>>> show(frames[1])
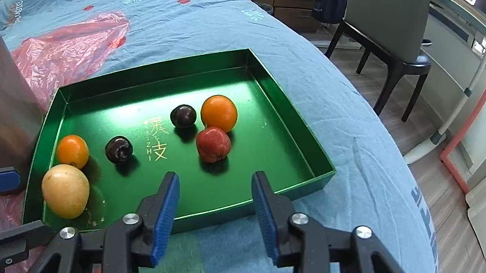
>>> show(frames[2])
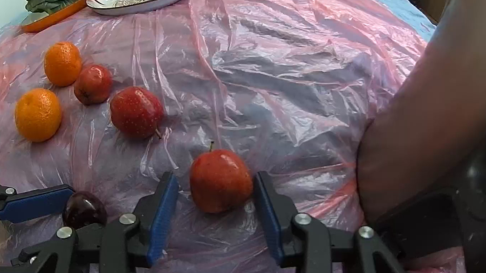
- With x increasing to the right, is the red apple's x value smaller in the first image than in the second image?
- No
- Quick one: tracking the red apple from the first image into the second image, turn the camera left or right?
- Left
